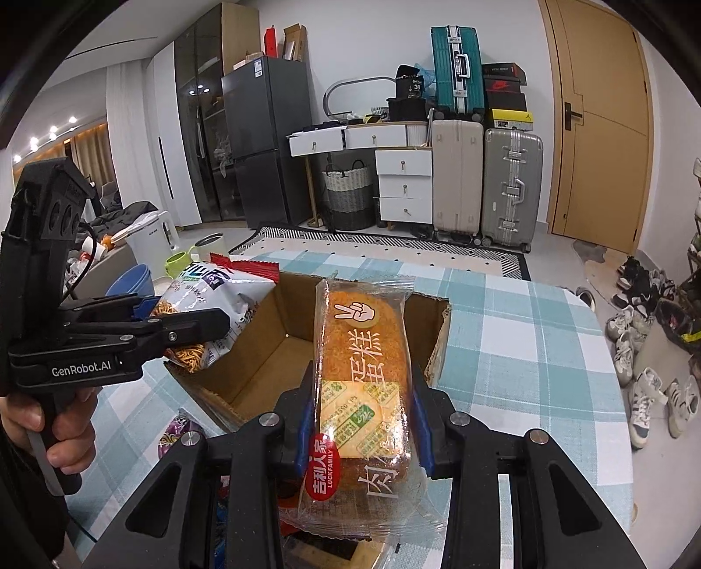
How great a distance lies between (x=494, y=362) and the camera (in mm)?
334

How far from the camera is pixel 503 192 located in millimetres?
1516

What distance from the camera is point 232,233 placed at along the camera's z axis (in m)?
2.750

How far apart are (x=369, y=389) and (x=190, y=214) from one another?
157.55 inches

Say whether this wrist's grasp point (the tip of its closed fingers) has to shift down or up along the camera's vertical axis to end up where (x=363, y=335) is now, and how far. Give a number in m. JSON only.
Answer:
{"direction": "up", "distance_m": 0.022}

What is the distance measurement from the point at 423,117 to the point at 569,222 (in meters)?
1.820

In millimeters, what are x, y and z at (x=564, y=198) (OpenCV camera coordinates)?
(1989, -1043, 1970)

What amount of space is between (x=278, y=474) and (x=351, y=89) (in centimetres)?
296.9

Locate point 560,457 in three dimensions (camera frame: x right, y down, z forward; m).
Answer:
(0.056, 0.044, 0.052)

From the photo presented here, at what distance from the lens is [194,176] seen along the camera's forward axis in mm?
2743

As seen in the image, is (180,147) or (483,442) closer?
(483,442)

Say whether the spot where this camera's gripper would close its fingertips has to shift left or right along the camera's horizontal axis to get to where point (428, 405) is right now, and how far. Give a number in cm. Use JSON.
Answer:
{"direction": "right", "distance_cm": 2.2}

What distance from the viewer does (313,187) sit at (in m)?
2.412

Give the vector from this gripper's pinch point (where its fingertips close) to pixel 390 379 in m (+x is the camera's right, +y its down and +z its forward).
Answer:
(0.010, -0.005, -0.022)

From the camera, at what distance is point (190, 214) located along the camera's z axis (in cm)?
304.1

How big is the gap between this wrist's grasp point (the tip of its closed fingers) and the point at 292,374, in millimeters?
240

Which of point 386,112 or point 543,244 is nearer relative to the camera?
point 386,112

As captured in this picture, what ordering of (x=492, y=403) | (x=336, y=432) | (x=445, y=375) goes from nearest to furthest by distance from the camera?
(x=336, y=432), (x=492, y=403), (x=445, y=375)

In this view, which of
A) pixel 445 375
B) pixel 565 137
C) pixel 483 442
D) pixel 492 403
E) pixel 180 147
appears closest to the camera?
pixel 483 442

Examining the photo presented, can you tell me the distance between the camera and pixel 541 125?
1.684 meters

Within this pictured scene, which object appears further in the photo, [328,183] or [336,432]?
[328,183]

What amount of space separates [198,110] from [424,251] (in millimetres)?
3230

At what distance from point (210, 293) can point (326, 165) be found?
2.752 m

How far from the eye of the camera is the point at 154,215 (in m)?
0.824

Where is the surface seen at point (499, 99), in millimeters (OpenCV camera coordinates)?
(959, -1438, 1303)

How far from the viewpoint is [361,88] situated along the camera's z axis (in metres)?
2.013

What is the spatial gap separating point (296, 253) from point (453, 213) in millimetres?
1457
